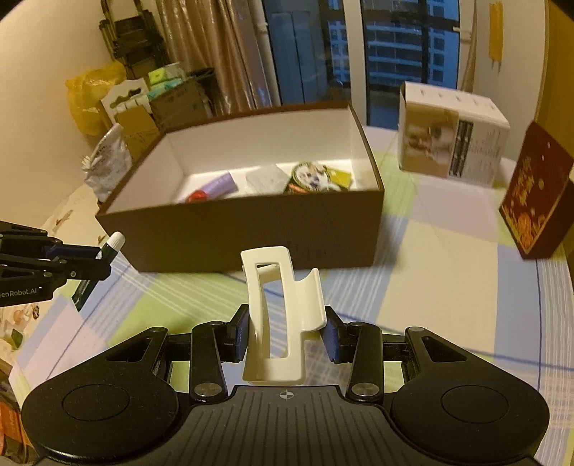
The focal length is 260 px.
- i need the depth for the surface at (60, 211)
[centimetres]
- 117.0 cm.
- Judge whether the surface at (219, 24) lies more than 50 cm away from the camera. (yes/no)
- Yes.
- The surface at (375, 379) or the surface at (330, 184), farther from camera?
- The surface at (330, 184).
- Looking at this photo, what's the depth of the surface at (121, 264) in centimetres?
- 38.6 cm.
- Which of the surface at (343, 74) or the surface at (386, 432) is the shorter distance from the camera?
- The surface at (386, 432).
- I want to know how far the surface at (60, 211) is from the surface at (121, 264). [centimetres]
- 135.6 cm.
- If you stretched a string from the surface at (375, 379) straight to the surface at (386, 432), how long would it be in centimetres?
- 2.0 cm.
